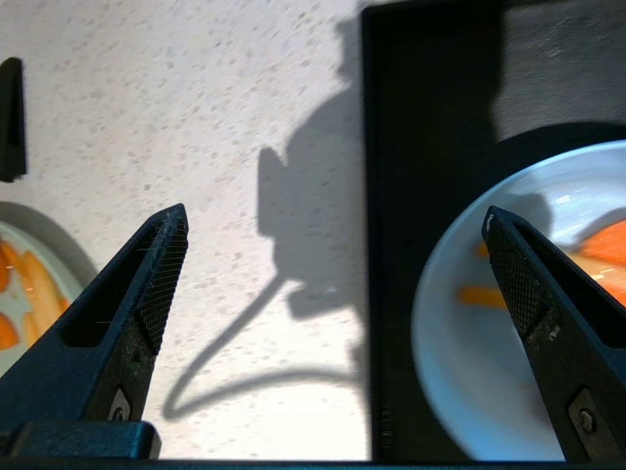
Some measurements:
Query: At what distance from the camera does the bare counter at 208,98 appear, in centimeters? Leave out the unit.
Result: 22.0
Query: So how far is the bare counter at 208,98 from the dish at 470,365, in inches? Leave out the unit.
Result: 7.0
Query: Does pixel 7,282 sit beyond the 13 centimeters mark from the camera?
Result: Yes.
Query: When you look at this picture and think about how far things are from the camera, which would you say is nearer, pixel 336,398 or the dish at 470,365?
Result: dish at 470,365
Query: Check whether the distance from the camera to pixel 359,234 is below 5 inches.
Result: No.
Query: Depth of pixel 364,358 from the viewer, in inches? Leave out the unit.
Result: 8.3
